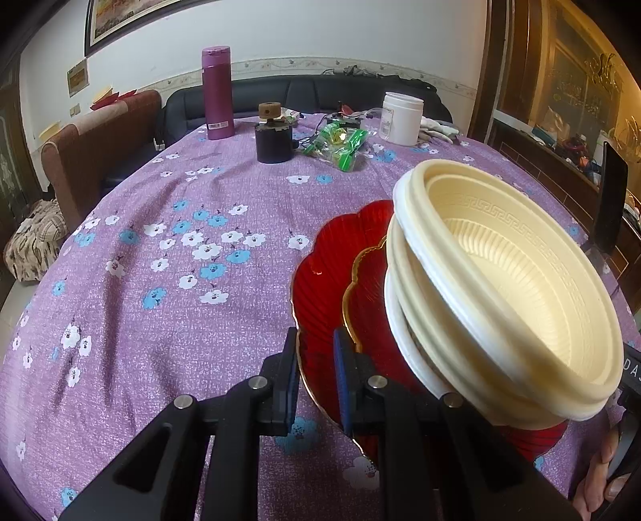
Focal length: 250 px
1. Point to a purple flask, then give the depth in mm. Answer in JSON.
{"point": [218, 92], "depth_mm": 383}
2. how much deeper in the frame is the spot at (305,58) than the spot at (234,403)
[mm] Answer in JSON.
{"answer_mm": 1095}
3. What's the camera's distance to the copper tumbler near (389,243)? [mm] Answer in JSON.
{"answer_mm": null}
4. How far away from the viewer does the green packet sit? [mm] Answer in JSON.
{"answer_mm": 324}
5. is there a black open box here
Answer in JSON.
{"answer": false}
